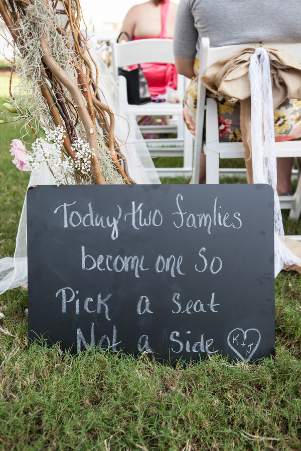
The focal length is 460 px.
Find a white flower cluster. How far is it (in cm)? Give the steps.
Position in the image: (59, 157)
Opposite edges: (32, 150), (90, 164)
Size in pixels = √((90 - 32)² + (164 - 150)²) = 60 px
Physical size ≈ 14.8 cm
Depth = focal length × physical size / size in pixels = 460 × 14.8 / 60 = 113.5 cm
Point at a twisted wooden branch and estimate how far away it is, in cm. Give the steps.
Position in the image: (80, 109)
Opposite edges: (42, 36), (105, 183)
Size in pixels = √((105 - 42)² + (183 - 36)²) = 160 px
Physical size ≈ 38.9 cm
Depth = focal length × physical size / size in pixels = 460 × 38.9 / 160 = 111.8 cm
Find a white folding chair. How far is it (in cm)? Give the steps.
Position in the image: (155, 108)
Opposite edges: (134, 40), (182, 175)
Size in pixels = √((182 - 134)² + (175 - 40)²) = 143 px
Physical size ≈ 80.9 cm
Depth = focal length × physical size / size in pixels = 460 × 80.9 / 143 = 260.2 cm
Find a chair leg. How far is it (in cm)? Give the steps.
Position in the image: (212, 143)
Opposite edges: (210, 98), (212, 182)
Size in pixels = √((212 - 210)² + (182 - 98)²) = 84 px
Physical size ≈ 29.5 cm
Depth = focal length × physical size / size in pixels = 460 × 29.5 / 84 = 161.5 cm
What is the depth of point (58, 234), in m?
1.124
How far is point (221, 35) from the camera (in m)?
1.463
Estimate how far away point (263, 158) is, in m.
1.415
